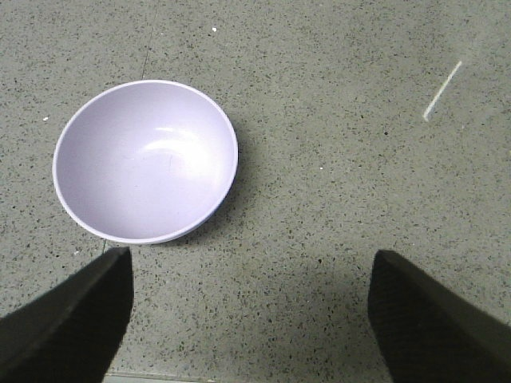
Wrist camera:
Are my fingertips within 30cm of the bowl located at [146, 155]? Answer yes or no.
yes
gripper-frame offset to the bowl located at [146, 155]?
left by 9.0cm, down by 3.2cm and forward by 22.3cm
